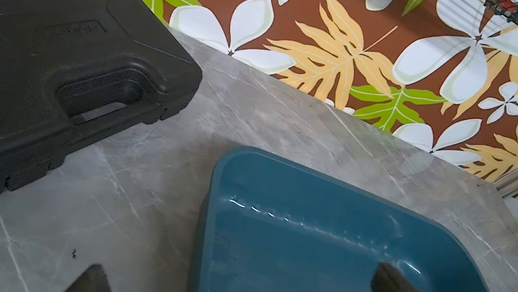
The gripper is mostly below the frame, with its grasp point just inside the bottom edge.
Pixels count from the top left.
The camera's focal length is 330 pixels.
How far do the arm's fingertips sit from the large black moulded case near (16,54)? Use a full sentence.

From the end effector fingertips to the large black moulded case it is 264 millimetres.

